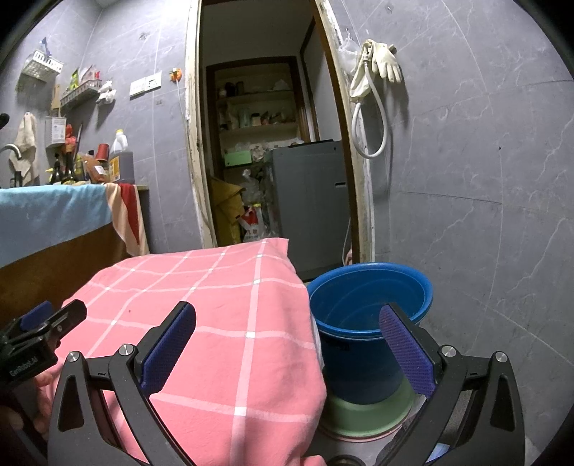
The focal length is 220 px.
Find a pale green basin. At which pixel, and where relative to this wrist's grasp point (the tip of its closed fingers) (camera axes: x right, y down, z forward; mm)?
(370, 415), offset (209, 400, 252)

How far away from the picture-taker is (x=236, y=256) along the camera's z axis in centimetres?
48.6

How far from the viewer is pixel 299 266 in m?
1.36

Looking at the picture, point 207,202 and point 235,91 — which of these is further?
point 235,91

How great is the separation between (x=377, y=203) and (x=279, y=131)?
1496 mm

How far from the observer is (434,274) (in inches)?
26.75

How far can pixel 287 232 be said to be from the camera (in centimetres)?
129.8

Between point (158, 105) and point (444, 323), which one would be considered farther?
point (158, 105)

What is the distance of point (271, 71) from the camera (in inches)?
72.77

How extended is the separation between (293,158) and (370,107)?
53.6cm

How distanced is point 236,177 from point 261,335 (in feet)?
6.17

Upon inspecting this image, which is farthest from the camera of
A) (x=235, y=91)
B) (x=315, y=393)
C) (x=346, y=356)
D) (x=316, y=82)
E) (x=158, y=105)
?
(x=235, y=91)

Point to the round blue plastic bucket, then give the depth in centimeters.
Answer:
(370, 315), 54.1 centimeters

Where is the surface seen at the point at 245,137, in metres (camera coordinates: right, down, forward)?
(-0.390, -0.995, 1.987)

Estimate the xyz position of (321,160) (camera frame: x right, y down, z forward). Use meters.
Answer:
(0.223, -0.469, 1.254)

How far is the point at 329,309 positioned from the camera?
0.52 metres

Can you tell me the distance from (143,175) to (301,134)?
1.63 meters

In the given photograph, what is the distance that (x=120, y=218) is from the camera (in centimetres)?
56.4

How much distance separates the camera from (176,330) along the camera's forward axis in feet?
0.28
